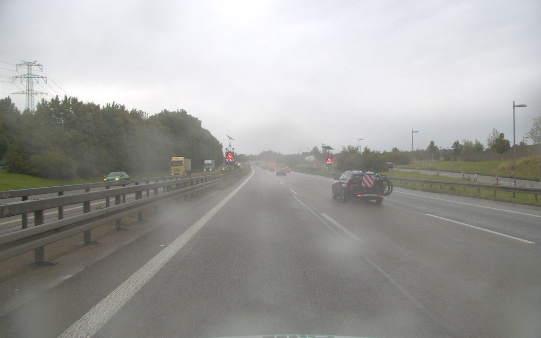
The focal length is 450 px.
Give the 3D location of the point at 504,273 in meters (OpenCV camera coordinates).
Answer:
(3.42, 1.53, 6.78)

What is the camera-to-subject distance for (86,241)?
9509mm

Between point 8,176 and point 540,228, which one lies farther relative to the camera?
point 8,176

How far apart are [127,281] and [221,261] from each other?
1.66 m

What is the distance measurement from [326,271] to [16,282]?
173 inches

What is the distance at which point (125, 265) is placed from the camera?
23.6 ft

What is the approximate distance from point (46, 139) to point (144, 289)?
7094 centimetres

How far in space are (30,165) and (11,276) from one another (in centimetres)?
5798

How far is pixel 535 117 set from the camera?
240ft

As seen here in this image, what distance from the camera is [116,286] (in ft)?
19.6

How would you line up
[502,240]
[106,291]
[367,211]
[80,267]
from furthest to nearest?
[367,211], [502,240], [80,267], [106,291]

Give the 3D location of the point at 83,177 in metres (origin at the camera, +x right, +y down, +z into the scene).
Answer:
(-29.36, 1.61, 69.85)

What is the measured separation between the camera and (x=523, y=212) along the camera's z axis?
1701cm

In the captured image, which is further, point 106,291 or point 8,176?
point 8,176

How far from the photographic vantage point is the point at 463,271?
6.98m

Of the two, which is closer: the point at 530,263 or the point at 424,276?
the point at 424,276

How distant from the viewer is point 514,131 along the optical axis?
109 ft

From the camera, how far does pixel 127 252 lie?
8.26 m

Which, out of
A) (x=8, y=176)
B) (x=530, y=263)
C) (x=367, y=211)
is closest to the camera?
(x=530, y=263)

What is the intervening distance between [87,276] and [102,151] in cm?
7294

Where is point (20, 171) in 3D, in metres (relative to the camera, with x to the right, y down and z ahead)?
(-33.10, 0.64, 59.21)

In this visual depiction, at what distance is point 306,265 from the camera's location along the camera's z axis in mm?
7378

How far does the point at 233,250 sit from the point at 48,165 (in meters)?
57.4
